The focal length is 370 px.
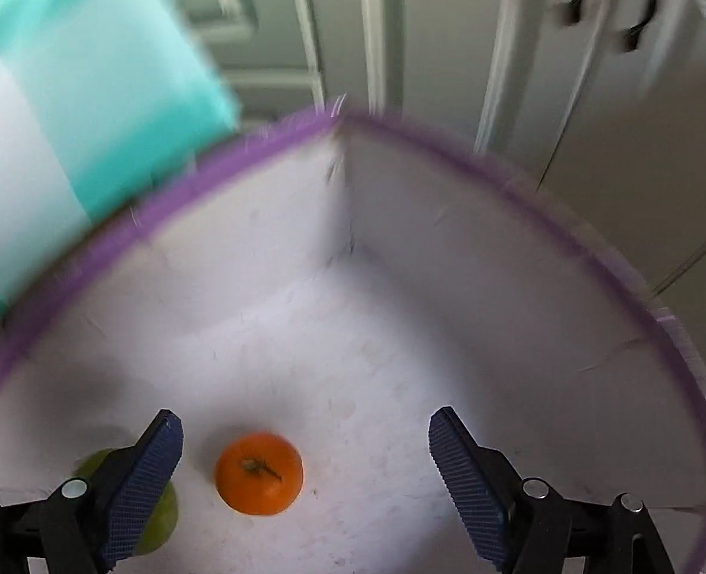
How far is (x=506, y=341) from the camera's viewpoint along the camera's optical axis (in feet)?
0.585

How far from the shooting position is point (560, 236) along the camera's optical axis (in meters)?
0.119

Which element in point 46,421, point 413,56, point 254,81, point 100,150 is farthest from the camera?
point 254,81

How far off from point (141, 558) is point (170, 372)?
0.127m

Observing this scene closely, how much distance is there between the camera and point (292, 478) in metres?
0.161

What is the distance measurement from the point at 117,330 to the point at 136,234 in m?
0.056

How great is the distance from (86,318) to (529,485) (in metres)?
0.175

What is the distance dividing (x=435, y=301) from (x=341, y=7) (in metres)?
0.304

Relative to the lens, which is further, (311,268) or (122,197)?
(311,268)

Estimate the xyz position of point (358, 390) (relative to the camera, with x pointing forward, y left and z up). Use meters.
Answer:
(0.203, -0.004, -0.058)

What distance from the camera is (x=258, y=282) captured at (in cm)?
20.2

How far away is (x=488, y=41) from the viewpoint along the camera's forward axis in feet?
0.907

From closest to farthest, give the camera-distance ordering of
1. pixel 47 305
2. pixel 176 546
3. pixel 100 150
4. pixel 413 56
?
pixel 100 150
pixel 47 305
pixel 176 546
pixel 413 56

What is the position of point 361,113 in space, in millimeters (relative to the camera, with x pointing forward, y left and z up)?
(143, -5, 73)

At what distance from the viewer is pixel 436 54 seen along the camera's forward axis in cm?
31.0

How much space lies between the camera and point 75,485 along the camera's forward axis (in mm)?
56

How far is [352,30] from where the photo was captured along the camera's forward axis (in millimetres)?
313

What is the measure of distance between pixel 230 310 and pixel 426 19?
0.318 m

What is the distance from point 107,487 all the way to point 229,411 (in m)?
0.141

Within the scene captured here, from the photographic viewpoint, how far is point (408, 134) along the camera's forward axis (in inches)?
5.41

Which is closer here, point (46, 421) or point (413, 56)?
point (46, 421)

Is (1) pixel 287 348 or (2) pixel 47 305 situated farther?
(1) pixel 287 348

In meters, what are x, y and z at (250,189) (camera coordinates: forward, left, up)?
(0.150, 0.043, 0.043)
